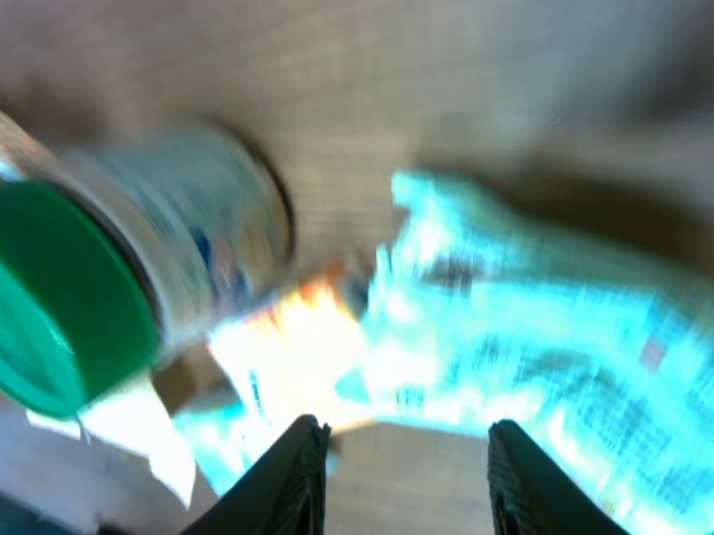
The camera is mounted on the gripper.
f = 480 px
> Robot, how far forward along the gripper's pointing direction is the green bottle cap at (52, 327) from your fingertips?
Roughly 1.9 centimeters.
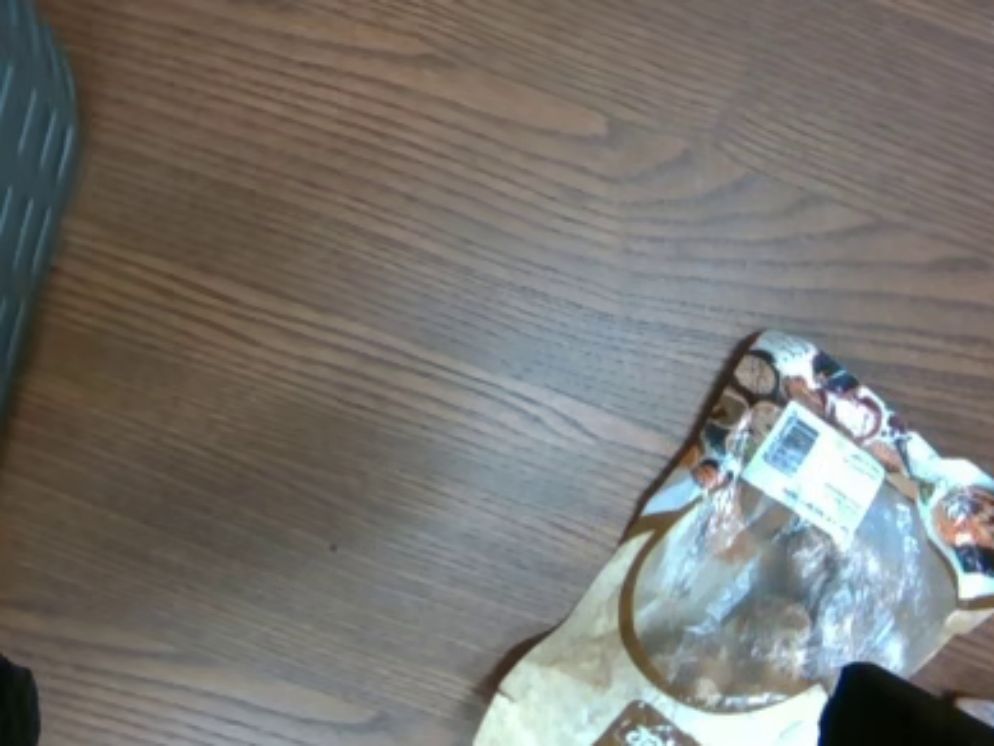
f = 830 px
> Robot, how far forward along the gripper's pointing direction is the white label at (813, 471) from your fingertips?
Roughly 22.8 centimeters.
